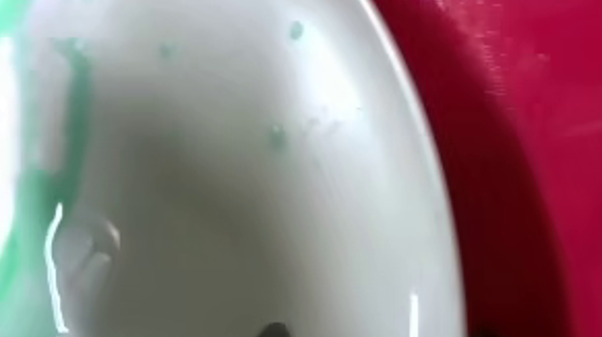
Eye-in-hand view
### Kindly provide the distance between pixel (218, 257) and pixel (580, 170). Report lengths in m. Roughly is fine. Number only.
0.07

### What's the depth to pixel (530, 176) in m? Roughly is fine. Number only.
0.10

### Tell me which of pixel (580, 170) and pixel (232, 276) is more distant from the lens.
pixel (232, 276)

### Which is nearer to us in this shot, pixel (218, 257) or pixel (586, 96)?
pixel (586, 96)

